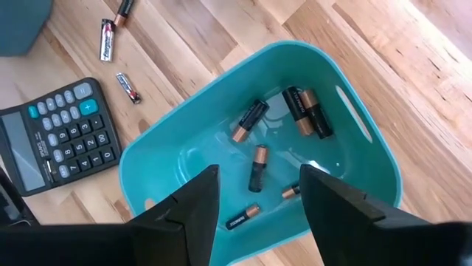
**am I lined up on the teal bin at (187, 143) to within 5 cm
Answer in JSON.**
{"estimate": false}

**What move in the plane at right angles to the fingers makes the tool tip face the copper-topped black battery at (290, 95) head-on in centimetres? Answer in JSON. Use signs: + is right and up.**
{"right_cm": 3.8, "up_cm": 0.9}

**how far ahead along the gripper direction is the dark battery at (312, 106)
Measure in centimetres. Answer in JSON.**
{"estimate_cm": 12.4}

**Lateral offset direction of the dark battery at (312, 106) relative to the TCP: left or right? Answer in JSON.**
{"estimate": "right"}

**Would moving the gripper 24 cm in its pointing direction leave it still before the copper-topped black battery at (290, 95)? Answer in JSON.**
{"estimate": false}

